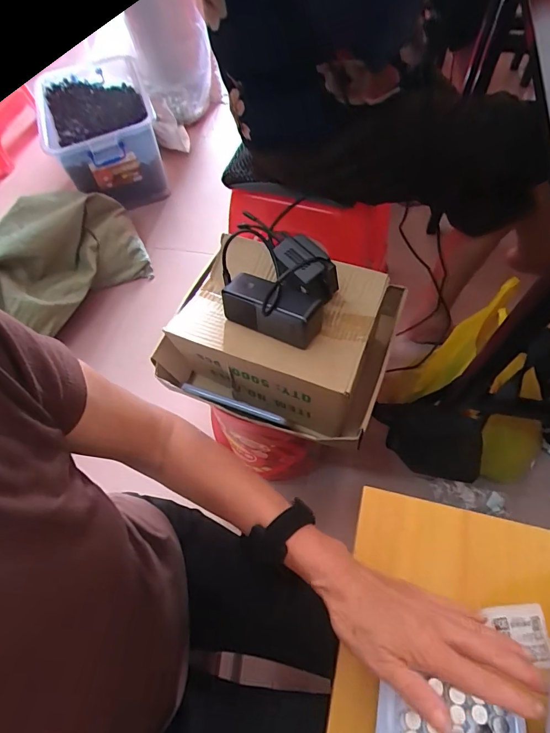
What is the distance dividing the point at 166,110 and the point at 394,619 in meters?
1.451

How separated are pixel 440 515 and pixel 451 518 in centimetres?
1.2

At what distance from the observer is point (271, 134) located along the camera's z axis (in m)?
0.653

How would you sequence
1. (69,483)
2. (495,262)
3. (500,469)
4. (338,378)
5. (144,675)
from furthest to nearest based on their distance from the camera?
(495,262)
(500,469)
(338,378)
(144,675)
(69,483)

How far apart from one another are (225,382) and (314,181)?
0.353 metres

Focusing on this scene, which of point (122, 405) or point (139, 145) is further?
point (139, 145)

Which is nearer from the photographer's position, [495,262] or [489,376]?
[489,376]

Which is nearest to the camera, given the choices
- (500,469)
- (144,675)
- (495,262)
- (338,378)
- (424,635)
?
(424,635)

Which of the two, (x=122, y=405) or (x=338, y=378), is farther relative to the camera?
(x=338, y=378)

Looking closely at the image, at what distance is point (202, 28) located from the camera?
1147 mm

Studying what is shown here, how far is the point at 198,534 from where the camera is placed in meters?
0.531

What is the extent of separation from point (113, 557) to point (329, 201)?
1.949 feet

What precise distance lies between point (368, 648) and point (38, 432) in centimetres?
26.9

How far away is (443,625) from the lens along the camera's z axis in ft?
1.023

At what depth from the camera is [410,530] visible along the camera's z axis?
17.25 inches

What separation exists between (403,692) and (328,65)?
642 millimetres

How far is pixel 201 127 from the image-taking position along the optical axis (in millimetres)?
1428

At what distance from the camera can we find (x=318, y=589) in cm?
32.5

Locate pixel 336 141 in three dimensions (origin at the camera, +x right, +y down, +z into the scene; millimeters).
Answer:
(90, -332, 620)

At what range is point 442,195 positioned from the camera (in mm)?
713

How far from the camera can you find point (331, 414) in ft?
1.877

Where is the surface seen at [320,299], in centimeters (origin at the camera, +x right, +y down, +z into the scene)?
(5.7, -8.4, 53.1)

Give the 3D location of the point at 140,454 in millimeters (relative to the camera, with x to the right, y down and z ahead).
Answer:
(-119, 78, 371)
